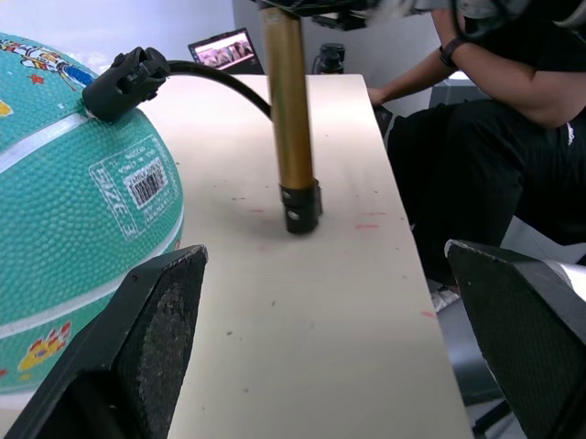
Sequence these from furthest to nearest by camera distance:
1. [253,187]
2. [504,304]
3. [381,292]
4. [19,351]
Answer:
[253,187], [381,292], [19,351], [504,304]

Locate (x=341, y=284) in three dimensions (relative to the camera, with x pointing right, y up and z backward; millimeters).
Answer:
(36, -45, -253)

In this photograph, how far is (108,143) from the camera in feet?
0.495

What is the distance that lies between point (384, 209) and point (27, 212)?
268 mm

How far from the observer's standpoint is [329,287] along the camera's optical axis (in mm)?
252

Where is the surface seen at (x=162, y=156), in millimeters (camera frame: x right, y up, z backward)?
(-66, 33, -183)

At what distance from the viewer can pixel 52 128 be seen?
135mm

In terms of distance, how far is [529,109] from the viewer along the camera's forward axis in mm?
808

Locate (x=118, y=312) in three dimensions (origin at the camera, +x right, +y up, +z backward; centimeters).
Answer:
(-3.1, -1.6, -6.4)

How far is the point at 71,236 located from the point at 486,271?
139mm

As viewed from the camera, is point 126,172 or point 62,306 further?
point 126,172

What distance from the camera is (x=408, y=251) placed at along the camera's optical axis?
0.917 feet

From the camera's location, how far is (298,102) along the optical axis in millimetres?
246

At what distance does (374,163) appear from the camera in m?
0.399

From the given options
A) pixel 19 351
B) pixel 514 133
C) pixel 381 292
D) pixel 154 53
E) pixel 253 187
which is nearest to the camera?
pixel 19 351

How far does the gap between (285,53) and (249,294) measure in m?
0.161

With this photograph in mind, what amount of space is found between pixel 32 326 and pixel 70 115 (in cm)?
8.1

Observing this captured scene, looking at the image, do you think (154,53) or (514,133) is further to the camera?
(514,133)

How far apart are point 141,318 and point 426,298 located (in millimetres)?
217

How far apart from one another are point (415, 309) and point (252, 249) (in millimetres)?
129

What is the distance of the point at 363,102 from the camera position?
59.7 cm

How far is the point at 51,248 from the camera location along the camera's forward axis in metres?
0.131

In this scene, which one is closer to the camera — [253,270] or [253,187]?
[253,270]
